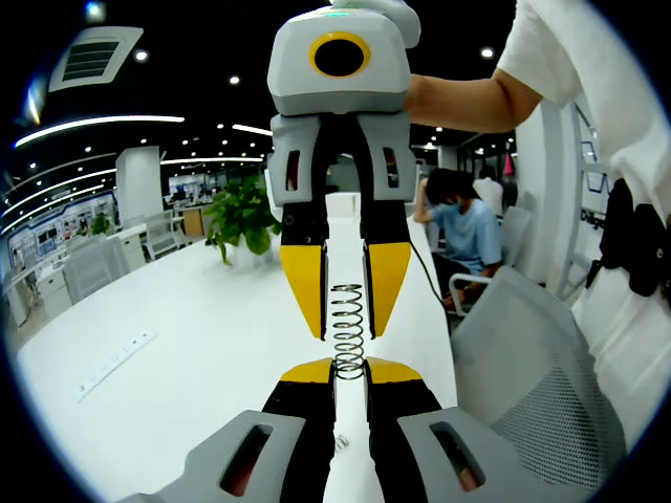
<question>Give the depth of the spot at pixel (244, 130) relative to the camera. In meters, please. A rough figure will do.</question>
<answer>Around 4.66 meters.</answer>
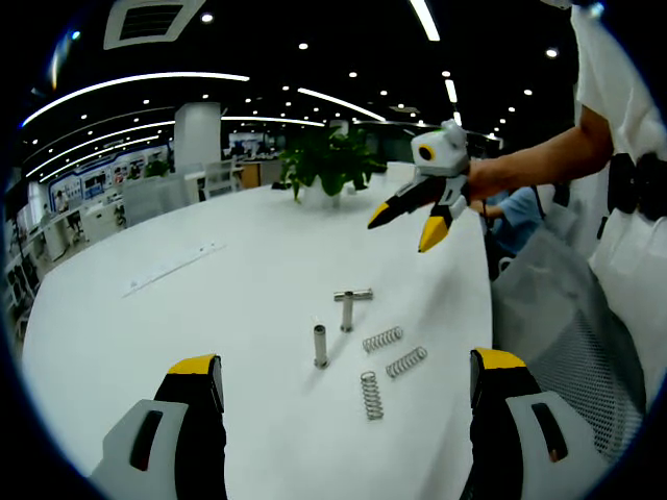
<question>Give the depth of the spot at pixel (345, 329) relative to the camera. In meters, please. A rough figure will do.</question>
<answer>Around 0.27 meters.</answer>
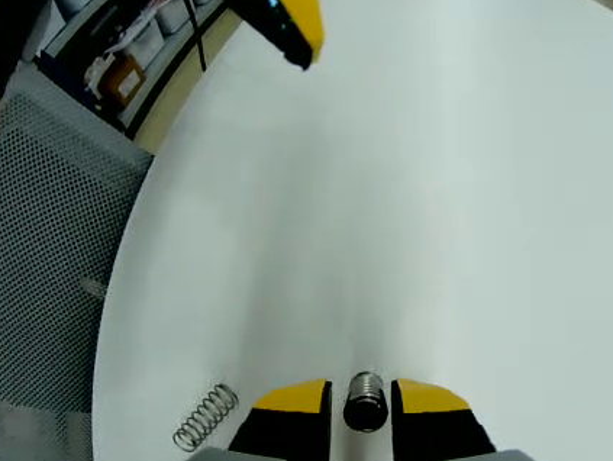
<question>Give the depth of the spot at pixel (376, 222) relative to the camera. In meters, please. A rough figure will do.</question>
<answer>Around 0.17 meters.</answer>
